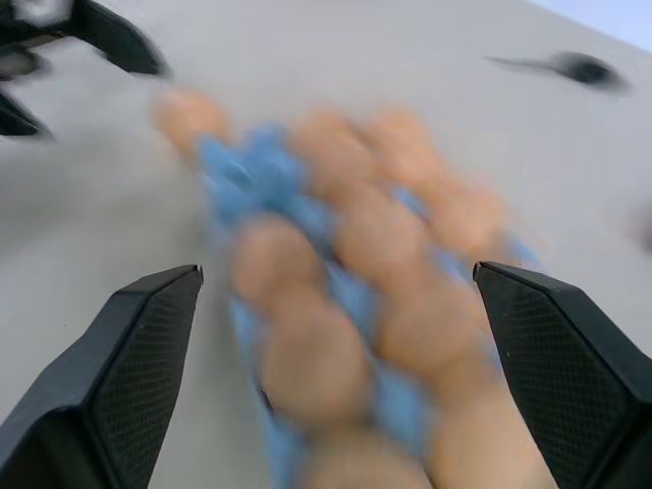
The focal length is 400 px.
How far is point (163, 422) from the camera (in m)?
0.08
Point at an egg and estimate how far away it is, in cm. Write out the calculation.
Location: (275, 254)
Endpoints: (232, 279), (306, 239)
Apparent size = √((306 - 232)² + (279 - 239)²) = 84 px
True size ≈ 3.7 cm
Distance = focal length × true size / apparent size = 400 × 3.7 / 84 = 17.6 cm
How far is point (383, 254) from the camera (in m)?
0.17
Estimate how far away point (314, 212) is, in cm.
20.1
